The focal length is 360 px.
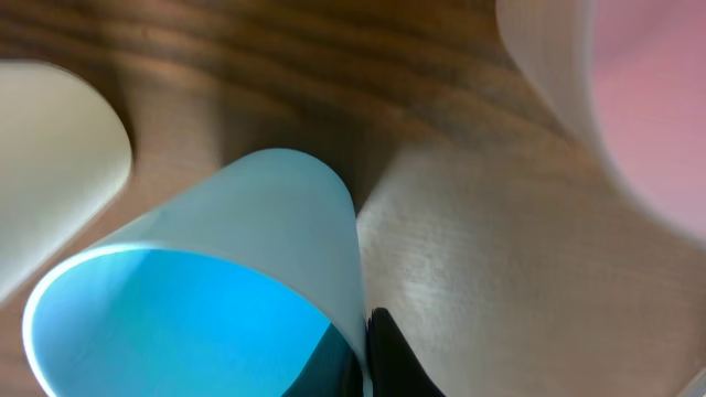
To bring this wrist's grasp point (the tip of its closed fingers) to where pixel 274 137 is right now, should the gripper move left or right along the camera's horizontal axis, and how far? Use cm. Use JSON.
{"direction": "left", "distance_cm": 3.1}

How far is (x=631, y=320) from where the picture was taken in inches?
6.59

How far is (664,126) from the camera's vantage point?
0.125 metres

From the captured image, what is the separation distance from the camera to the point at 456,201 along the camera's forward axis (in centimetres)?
14.7

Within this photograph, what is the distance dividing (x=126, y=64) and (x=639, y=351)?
263 millimetres

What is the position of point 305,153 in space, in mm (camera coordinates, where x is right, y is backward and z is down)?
(-20, -143, -18)

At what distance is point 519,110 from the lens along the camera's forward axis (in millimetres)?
128

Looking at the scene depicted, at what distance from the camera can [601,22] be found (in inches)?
4.44

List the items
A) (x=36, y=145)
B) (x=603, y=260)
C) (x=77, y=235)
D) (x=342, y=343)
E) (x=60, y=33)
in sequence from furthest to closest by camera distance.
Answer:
(x=77, y=235)
(x=603, y=260)
(x=60, y=33)
(x=36, y=145)
(x=342, y=343)

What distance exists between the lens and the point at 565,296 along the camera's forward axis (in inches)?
6.48

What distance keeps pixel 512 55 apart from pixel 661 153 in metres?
0.068

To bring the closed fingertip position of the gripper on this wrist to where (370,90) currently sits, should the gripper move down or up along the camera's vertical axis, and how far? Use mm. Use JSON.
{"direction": "up", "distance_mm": 73}

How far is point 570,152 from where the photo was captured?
0.133m

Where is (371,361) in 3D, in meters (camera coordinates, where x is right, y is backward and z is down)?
(0.003, -0.068, 0.031)

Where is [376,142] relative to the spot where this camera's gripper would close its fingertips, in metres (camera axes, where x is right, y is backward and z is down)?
(0.009, -0.043, -0.055)

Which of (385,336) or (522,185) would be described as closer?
(385,336)

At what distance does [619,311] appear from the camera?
0.166m

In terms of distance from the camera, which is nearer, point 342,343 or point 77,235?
point 342,343

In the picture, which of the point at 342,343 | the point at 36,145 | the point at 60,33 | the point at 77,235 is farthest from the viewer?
the point at 77,235

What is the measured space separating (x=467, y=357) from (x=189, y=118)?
0.583ft

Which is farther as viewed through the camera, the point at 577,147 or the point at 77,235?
the point at 77,235

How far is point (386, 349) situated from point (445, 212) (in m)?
0.090

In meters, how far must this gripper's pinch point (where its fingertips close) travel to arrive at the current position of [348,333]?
0.027

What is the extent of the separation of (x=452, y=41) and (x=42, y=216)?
13.4 cm

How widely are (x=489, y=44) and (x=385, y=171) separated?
58 millimetres

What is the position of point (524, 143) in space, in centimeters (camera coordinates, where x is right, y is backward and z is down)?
(6.3, -13.3, -2.1)

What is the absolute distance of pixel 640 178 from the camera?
0.443ft
